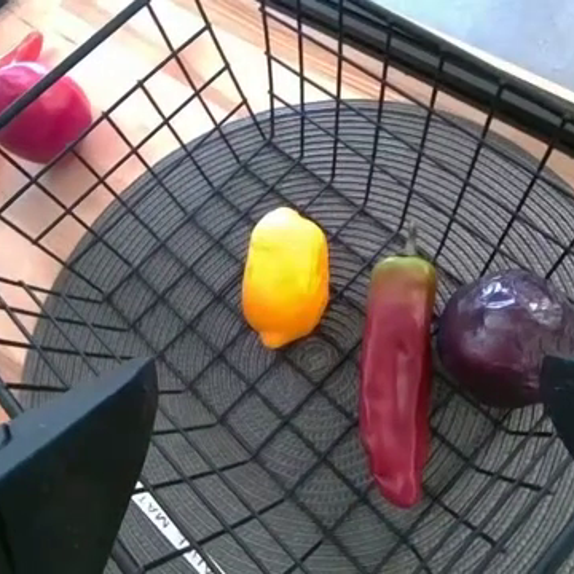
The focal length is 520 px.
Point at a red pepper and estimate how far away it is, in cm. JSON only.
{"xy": [396, 375], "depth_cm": 25.6}
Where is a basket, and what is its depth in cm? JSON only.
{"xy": [265, 483], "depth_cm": 27.9}
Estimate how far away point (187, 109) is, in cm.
38.1
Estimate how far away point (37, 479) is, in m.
0.065
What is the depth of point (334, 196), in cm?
33.7
